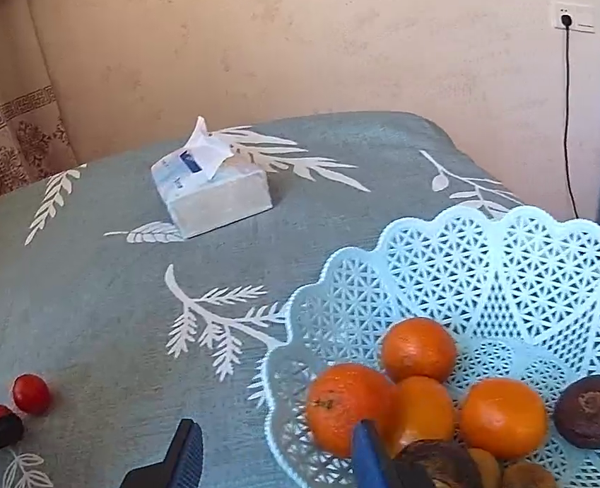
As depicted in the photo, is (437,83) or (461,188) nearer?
(461,188)

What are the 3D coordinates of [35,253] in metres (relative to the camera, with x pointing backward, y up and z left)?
(-0.430, 0.000, 0.298)

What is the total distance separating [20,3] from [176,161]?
93.4 cm

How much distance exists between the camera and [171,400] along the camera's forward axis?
0.767 feet

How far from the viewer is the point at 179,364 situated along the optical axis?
0.846 ft

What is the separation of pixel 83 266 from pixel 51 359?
0.125 metres

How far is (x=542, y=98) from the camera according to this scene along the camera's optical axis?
1.165m

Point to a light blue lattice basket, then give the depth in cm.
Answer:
(524,254), 23.9 cm

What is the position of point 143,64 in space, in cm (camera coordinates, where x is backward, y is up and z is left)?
(-105.8, 50.3, 40.8)

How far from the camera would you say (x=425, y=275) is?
9.97 inches

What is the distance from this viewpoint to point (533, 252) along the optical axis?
0.236 m

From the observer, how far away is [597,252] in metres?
0.207

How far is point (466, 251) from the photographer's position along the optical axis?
0.253 meters

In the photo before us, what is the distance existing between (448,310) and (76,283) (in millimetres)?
313

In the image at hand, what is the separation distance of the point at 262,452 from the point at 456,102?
120.3cm

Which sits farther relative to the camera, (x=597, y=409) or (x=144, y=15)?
(x=144, y=15)

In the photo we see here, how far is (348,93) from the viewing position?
1.146m

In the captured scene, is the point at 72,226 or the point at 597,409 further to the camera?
the point at 72,226
